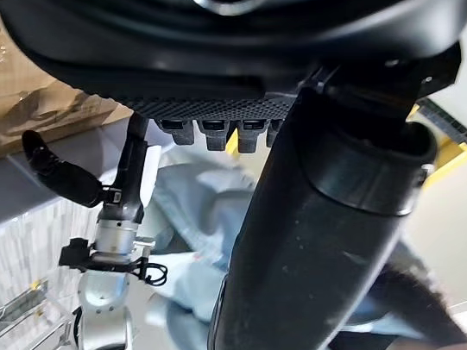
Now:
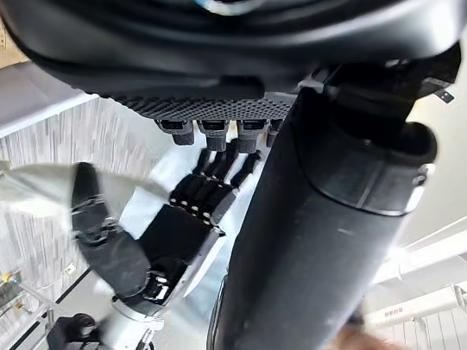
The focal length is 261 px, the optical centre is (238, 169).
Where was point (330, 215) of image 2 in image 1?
on the gripper
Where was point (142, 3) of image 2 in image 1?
on the gripper
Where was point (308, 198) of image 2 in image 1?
on the gripper
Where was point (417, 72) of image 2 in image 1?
on the gripper
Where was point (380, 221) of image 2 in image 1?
on the gripper
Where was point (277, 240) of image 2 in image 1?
on the gripper
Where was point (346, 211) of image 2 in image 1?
on the gripper
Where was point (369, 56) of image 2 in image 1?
on the gripper
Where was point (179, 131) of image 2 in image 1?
on the gripper
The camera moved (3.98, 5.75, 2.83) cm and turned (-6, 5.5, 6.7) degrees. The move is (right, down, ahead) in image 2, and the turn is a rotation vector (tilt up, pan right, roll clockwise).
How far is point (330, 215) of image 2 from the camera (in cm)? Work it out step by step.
Match in image 1: it moves with the camera, so can't triangulate
Estimated depth ≈ 7.0 cm
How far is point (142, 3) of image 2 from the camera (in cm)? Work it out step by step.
Match in image 1: it moves with the camera, so can't triangulate
Estimated depth ≈ 5.0 cm
